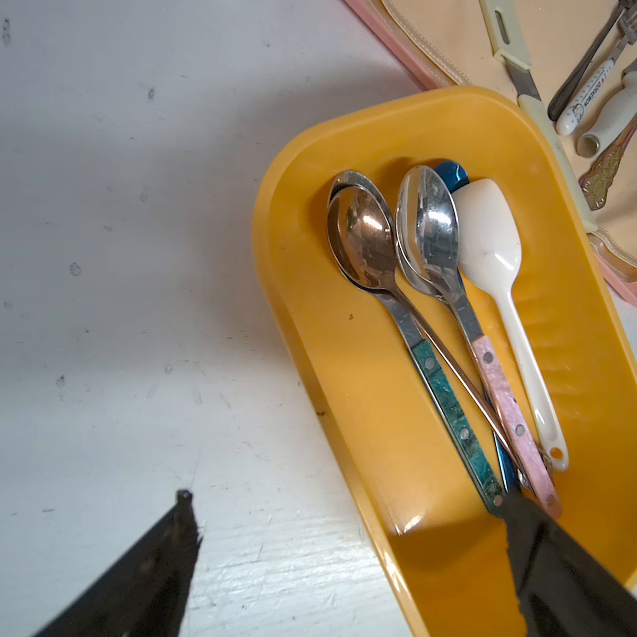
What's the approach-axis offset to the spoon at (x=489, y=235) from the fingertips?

14.4 centimeters in the pointing direction.

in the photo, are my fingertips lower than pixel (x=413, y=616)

No.

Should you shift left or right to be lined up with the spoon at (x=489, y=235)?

Right, no doubt.

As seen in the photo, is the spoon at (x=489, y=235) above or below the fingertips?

In the photo, the spoon at (x=489, y=235) is above the fingertips.

